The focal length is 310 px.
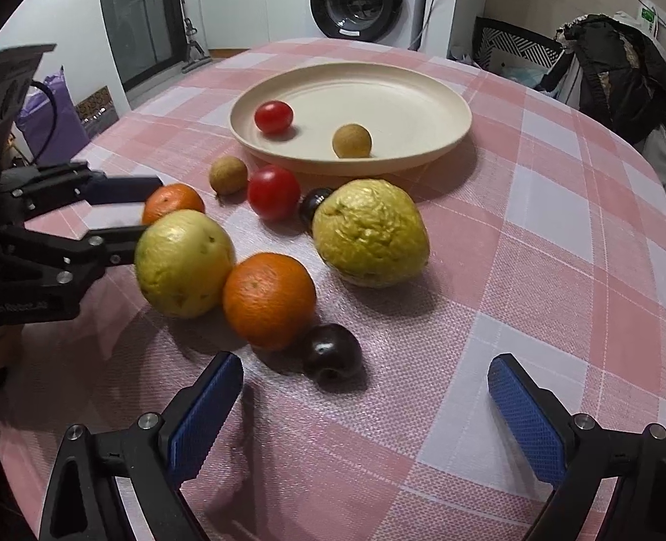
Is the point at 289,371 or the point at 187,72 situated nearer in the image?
the point at 289,371

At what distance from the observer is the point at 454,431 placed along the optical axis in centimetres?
10.8

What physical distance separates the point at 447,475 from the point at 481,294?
92 millimetres

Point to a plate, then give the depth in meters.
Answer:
(350,79), 0.285 meters

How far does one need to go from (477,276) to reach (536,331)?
0.045 metres

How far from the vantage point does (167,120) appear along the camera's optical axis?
28.3cm

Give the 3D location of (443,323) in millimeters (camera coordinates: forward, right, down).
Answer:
(137, 52, 26)

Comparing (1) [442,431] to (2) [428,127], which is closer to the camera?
(1) [442,431]

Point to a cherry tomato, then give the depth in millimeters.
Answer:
(273, 116), 216 millimeters

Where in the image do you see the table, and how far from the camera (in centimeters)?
(549, 228), 16.9 centimeters

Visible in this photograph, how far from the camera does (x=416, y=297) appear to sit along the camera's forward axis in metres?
0.146

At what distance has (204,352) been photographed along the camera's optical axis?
135 millimetres

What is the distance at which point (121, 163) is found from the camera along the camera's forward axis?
242mm

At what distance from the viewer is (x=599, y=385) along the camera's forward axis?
0.106m

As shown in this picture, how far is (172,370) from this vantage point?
0.129m

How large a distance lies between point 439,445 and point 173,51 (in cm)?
277.7

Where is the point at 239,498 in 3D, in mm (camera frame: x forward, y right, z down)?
(96, -42, 94)

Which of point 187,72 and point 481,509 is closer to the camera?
point 481,509

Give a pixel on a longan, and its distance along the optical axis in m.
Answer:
(351, 141), 0.186 m

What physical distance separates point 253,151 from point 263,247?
0.228 feet

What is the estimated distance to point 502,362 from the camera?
9.7cm
